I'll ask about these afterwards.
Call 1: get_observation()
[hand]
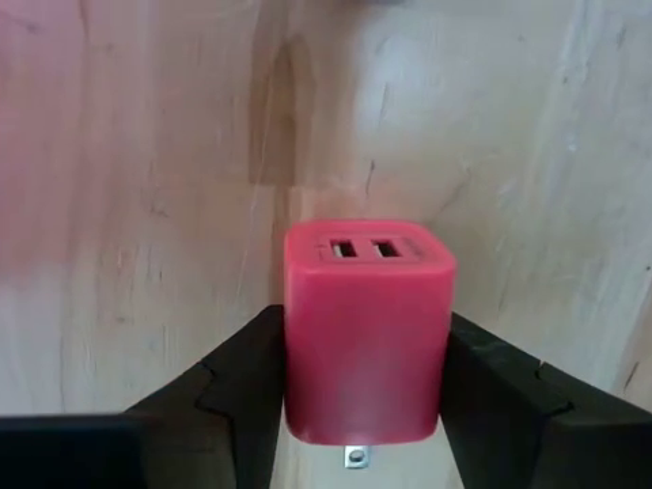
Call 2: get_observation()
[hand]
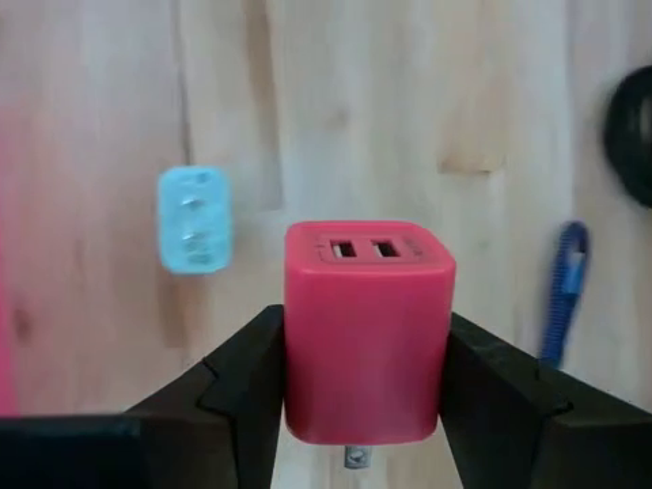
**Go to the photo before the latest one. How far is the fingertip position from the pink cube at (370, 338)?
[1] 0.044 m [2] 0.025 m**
2

